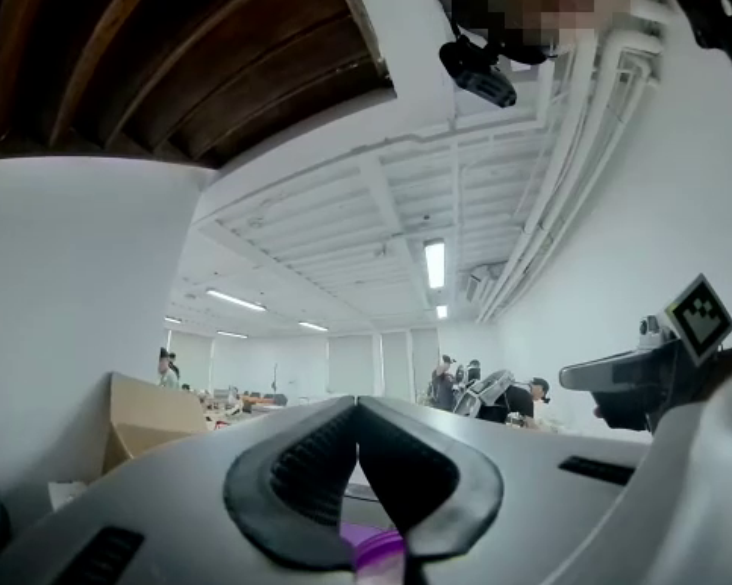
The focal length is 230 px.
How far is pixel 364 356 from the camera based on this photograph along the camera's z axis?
15.309ft

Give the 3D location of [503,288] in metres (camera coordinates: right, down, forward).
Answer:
(2.045, -0.047, 3.136)

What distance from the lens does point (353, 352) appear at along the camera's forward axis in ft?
15.478

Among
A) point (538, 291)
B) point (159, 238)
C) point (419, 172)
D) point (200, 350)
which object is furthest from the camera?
point (200, 350)

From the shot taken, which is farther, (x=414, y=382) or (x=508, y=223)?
(x=414, y=382)

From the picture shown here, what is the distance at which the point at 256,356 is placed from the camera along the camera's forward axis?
15.133ft

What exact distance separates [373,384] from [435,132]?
4413mm

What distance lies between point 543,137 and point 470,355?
12.824ft

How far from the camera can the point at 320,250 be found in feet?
8.628

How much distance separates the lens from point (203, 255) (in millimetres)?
2419

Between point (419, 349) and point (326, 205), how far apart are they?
139.48 inches

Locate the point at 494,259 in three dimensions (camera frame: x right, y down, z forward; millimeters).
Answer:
(1806, -447, 2975)

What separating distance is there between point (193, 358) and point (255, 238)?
12.363 feet

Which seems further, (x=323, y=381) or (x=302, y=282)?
(x=323, y=381)

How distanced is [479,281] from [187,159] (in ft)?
11.458

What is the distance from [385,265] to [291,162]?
2.017 m

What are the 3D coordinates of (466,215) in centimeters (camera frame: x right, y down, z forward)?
(98.9, -74.8, 210.0)

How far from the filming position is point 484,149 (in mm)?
1372

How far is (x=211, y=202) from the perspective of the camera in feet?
4.595

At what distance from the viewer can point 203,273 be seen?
113.65 inches

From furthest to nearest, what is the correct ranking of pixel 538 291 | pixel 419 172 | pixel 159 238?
pixel 538 291 > pixel 419 172 > pixel 159 238

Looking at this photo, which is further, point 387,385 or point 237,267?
point 387,385

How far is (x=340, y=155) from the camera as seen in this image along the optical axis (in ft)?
3.862
